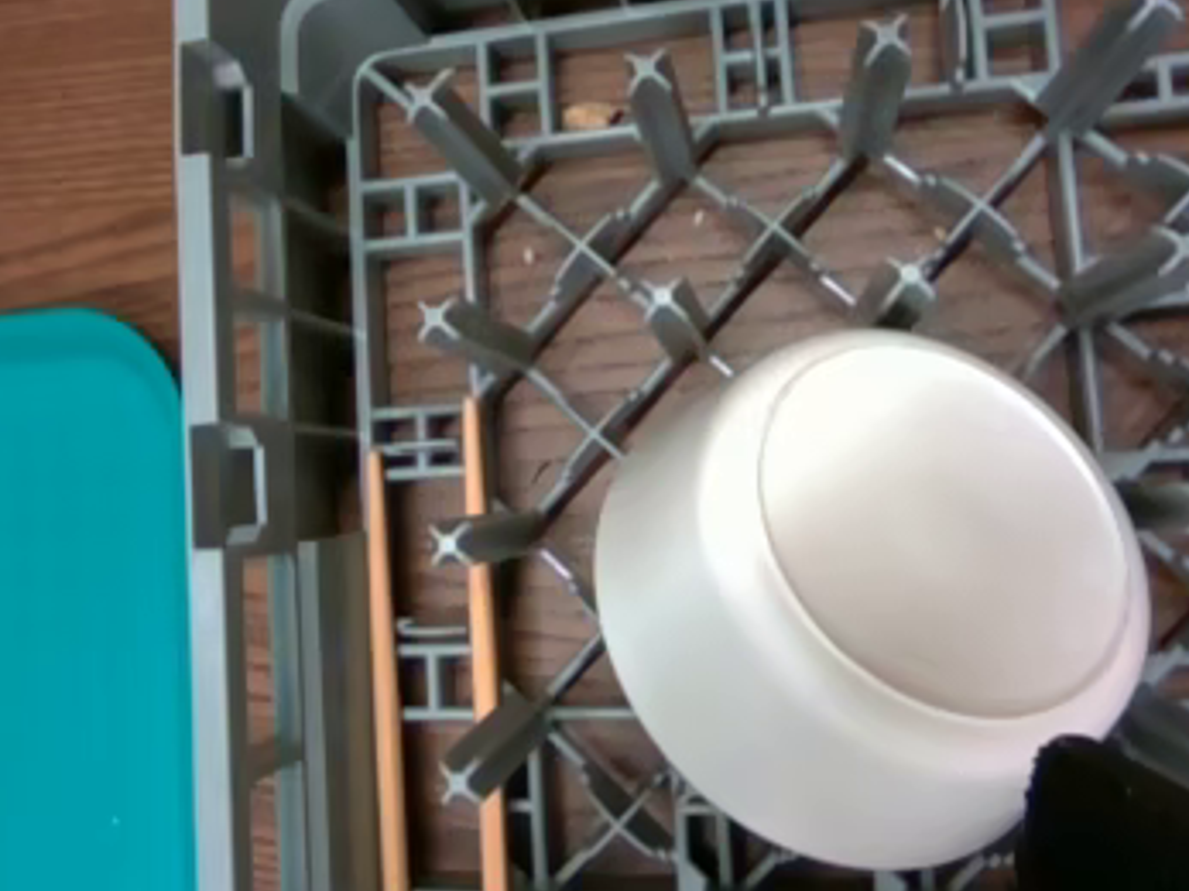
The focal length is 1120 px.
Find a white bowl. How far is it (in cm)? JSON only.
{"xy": [878, 577], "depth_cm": 21.3}
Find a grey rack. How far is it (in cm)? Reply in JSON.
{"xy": [382, 15], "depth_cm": 32.3}
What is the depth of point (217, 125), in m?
0.28
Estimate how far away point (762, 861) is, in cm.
30.2
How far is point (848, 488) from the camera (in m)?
0.22
